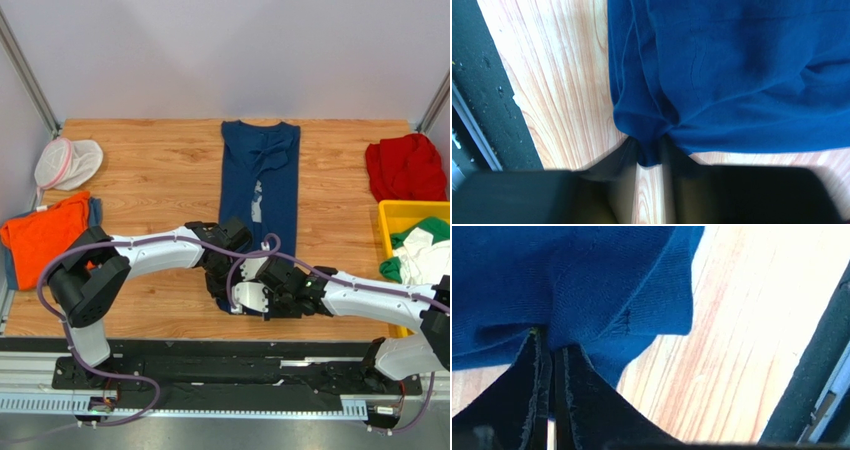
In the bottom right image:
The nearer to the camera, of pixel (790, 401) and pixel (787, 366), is pixel (787, 366).
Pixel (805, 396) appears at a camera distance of 0.23 metres.
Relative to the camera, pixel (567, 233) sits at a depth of 0.14 metres.
